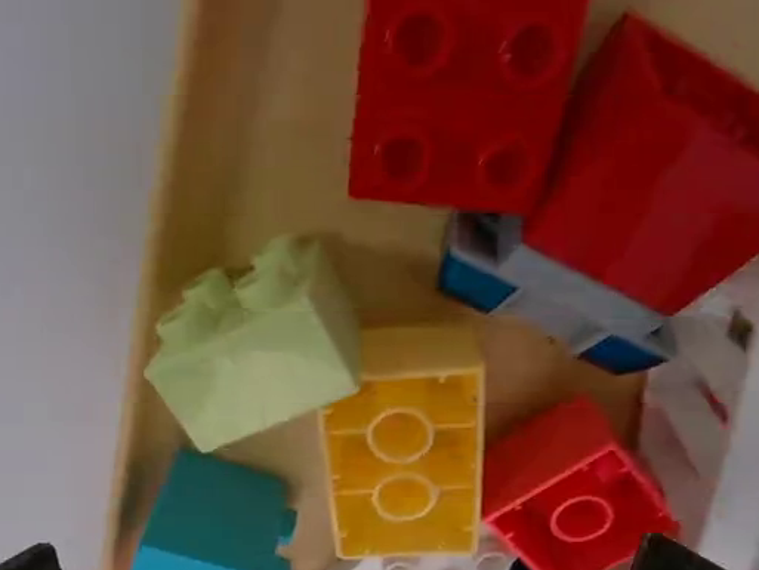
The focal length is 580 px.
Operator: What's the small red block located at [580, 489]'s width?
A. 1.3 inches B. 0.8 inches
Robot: A
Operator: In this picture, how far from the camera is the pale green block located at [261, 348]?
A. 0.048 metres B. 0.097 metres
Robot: B
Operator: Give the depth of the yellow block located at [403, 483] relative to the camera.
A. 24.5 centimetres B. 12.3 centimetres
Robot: B
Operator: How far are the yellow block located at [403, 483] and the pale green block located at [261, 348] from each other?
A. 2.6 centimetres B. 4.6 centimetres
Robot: B
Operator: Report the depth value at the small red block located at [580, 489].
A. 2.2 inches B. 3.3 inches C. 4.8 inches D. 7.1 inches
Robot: C
